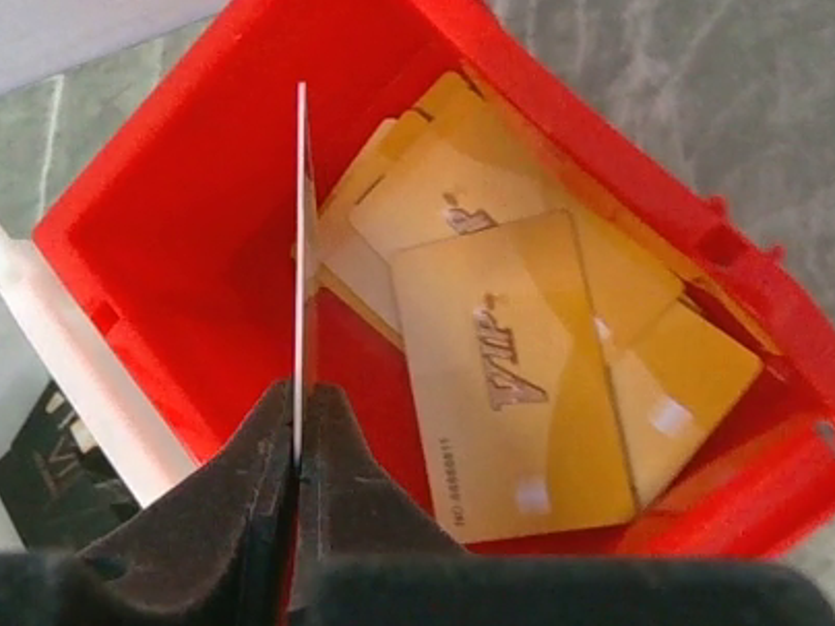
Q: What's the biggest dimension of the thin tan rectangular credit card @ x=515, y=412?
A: approx. 8.5 cm
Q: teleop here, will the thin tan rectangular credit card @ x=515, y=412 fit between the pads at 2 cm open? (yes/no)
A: no
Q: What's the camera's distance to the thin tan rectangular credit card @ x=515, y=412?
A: approx. 24.9 cm
